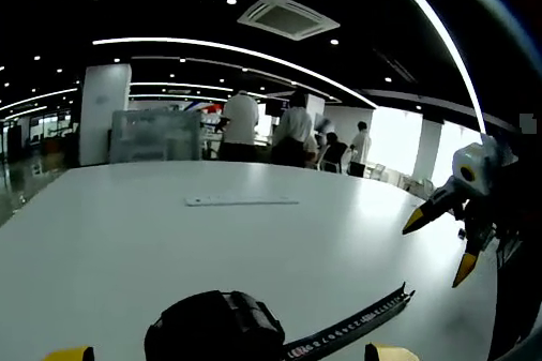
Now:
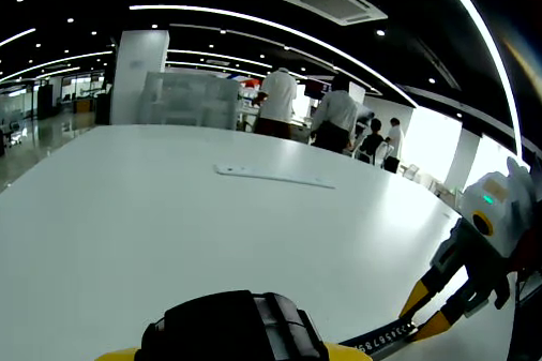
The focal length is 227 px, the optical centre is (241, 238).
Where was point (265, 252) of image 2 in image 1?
[240, 271]
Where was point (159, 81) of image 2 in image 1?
[123, 119]
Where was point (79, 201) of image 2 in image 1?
[64, 244]
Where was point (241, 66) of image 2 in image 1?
[202, 93]
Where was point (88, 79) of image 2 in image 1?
[55, 119]
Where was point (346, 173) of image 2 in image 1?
[313, 185]
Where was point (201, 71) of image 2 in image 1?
[164, 102]
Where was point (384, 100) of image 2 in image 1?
[344, 106]
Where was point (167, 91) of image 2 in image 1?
[132, 126]
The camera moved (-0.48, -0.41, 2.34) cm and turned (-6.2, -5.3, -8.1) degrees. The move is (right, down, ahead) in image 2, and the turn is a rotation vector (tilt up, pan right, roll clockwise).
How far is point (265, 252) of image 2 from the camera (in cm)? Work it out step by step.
In image 1: (240, 271)
Lens distortion: small
Without the rotation = (240, 271) rotated by (6.2, 5.3, 8.1) degrees = (258, 247)
Parallax in x = 258 - 265 = -7 px, too small to triangulate
Depth ~ 24.7 cm
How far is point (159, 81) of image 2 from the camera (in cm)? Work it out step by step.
In image 1: (123, 119)
Lens distortion: too large to triangulate
Depth ~ 88.6 cm
